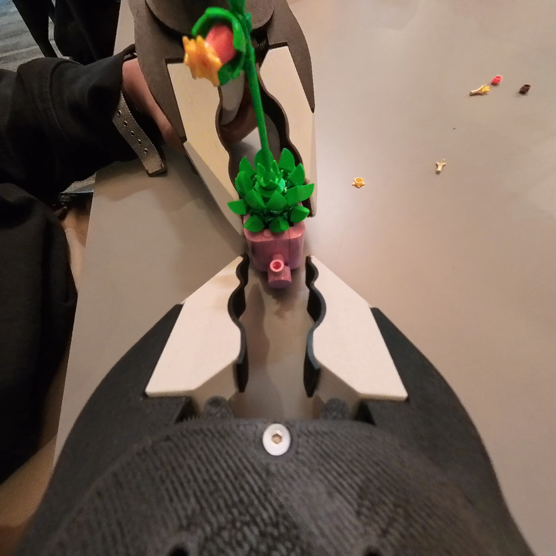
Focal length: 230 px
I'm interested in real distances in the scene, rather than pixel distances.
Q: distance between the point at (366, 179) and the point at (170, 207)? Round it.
18 cm
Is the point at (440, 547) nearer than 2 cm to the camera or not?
No
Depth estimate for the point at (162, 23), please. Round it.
12 cm
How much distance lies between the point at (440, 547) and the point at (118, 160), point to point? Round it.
34 cm
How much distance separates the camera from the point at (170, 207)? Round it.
22 cm
